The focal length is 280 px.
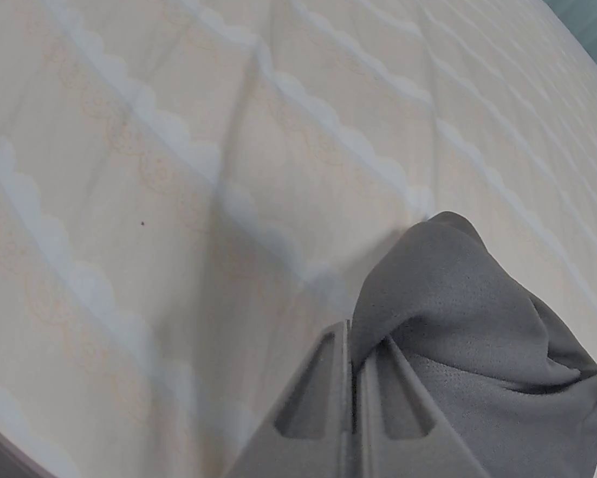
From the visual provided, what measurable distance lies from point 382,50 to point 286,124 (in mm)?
120

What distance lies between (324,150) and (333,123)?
0.021 meters

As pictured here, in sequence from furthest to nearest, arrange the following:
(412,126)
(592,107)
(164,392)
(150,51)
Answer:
(592,107) → (412,126) → (150,51) → (164,392)

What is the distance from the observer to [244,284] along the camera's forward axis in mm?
131

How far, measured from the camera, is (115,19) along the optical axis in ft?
0.440

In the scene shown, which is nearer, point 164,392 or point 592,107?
point 164,392

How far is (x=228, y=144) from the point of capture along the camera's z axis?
0.141m

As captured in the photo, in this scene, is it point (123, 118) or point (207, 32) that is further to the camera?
point (207, 32)

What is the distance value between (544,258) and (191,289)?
10.38 inches

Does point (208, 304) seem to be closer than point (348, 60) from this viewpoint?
Yes

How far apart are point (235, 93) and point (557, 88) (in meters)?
0.503

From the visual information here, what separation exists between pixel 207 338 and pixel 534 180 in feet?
0.962

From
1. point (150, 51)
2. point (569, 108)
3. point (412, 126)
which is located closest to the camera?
point (150, 51)

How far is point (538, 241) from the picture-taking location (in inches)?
7.47

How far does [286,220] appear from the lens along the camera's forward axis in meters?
0.142

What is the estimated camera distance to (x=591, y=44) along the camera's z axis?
2.106 feet

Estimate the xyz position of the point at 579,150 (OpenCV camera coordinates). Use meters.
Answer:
(0.394, -0.108, 0.261)

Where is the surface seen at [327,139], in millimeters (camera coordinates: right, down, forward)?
(16, -58, 157)

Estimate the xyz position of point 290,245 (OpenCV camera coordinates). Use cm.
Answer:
(-0.4, 0.3, 14.0)

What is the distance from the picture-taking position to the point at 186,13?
0.149 metres

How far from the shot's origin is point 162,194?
0.127 m

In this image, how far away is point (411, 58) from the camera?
19.5 cm

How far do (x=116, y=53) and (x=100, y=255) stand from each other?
0.116 metres
